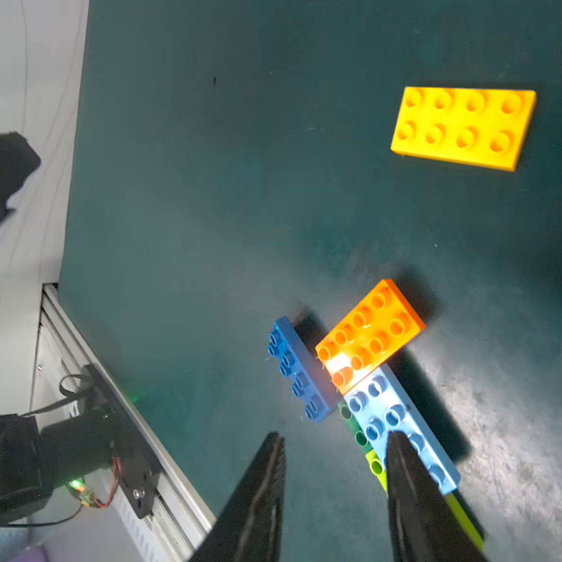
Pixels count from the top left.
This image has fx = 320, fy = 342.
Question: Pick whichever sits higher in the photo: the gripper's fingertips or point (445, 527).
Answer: The gripper's fingertips.

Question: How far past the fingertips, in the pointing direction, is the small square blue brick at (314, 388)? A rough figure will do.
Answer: 9cm.

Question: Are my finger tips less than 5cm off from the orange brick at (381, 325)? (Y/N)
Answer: N.

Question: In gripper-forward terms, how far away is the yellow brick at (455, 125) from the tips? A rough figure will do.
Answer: 12cm.

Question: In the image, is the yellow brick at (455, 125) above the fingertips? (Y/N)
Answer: Y.

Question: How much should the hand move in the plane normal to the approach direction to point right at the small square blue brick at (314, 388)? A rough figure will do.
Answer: Left: 1cm, then down: 6cm.

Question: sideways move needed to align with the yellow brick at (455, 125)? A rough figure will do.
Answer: Right: 7cm.

